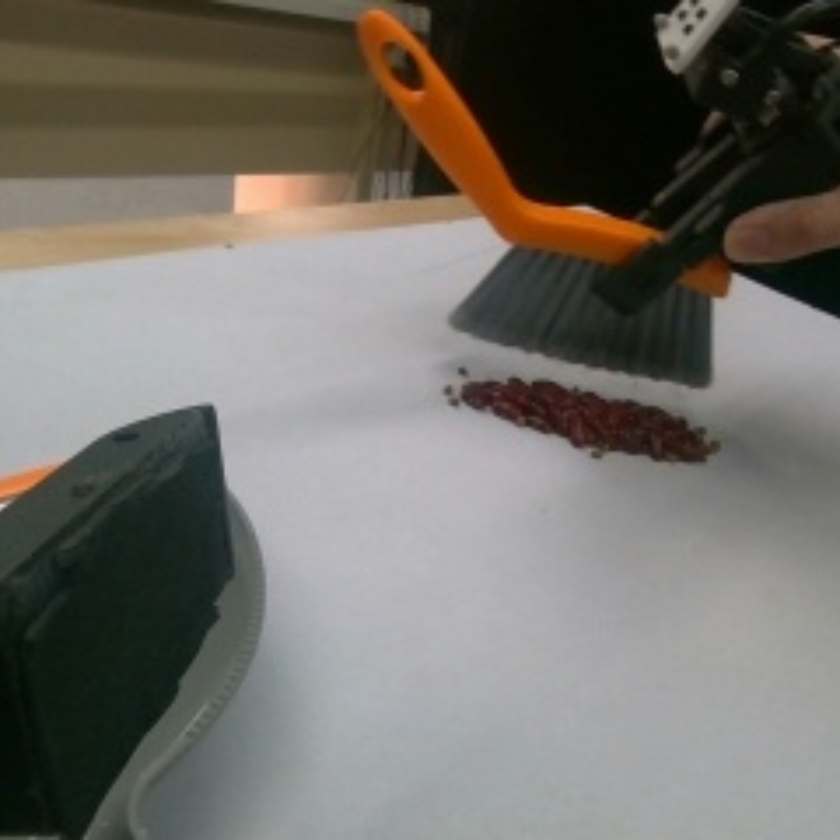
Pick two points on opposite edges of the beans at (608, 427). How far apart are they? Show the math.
True size ≈ 13.9 cm
Opposite edges: (445, 389), (711, 451)
Apparent size = √((711 - 445)² + (451 - 389)²) = 273 px
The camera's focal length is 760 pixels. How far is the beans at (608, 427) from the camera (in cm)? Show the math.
Depth = focal length × true size / apparent size = 760 × 13.9 / 273 = 38.7 cm
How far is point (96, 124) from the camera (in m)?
1.458
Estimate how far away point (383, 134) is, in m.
1.890
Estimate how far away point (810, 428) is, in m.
0.440
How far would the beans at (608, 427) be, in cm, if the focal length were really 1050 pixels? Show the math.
Depth = focal length × true size / apparent size = 1050 × 13.9 / 273 = 53.5 cm
